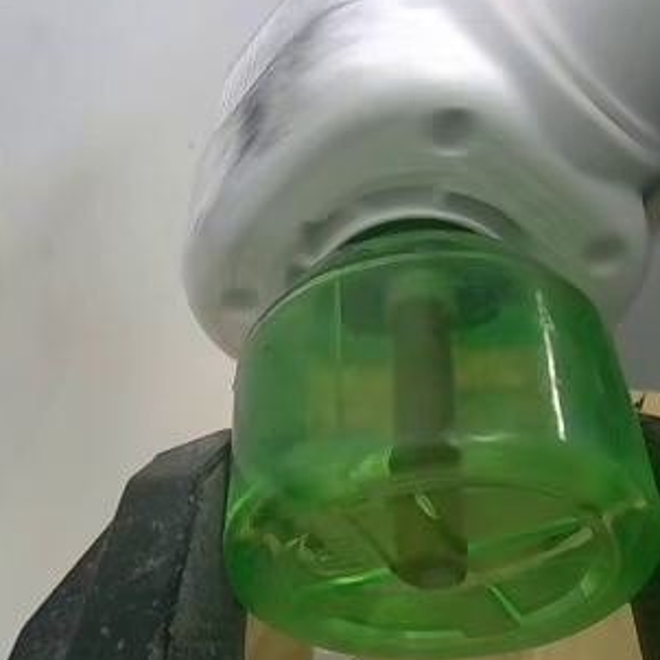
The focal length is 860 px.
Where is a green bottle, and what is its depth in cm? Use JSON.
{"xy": [390, 536], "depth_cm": 7.7}
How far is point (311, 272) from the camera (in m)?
0.086
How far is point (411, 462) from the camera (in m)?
0.071
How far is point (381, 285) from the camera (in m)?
0.080
